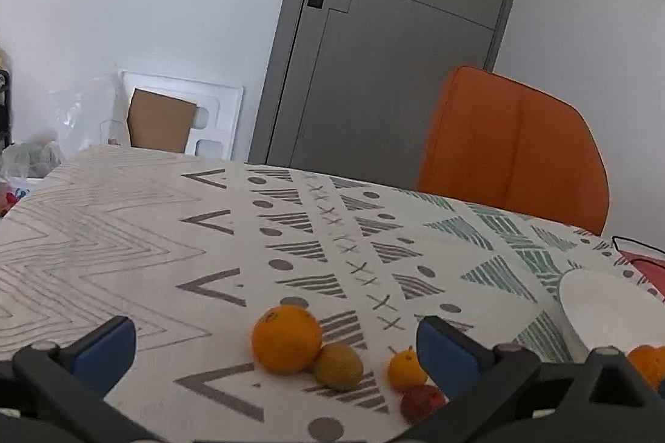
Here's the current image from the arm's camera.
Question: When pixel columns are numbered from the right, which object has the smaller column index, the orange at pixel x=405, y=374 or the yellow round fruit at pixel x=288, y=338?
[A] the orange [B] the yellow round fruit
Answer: A

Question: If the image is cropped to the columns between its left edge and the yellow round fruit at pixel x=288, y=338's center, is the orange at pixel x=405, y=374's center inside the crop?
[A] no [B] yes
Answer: A

